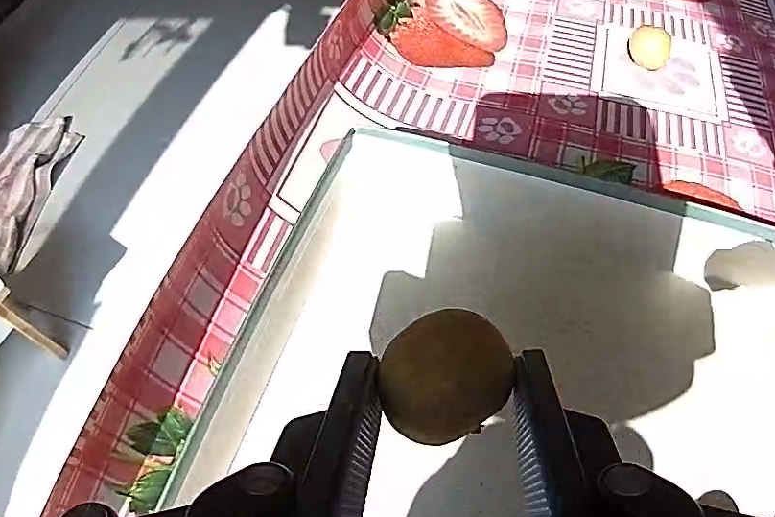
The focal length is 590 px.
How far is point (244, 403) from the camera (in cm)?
17.1
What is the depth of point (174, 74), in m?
1.174
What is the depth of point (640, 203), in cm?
20.9
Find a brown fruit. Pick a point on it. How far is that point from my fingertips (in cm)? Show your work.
Where the fingertips would meet: at (444, 369), depth: about 13.1 cm
Brown fruit: at (448, 371), depth: about 10.7 cm
Forward = object depth - fingertip depth = 10.7 - 13.1 = -2.4 cm
Right of the fingertips: about 0.1 cm
Down from the fingertips: about -0.6 cm
Distance = sqrt(forward^2 + right^2 + down^2) = sqrt((-2.4)^2 + 0.1^2 + (-0.6)^2) = 2.5 cm
